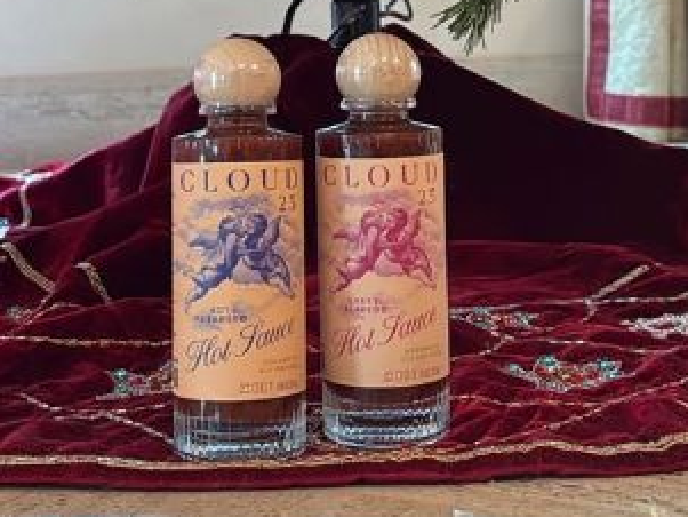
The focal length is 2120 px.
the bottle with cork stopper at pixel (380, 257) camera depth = 0.883 meters
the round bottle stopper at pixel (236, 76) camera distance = 0.895 meters
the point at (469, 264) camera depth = 1.223 meters
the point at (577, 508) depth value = 0.838 meters
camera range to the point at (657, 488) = 0.860 meters
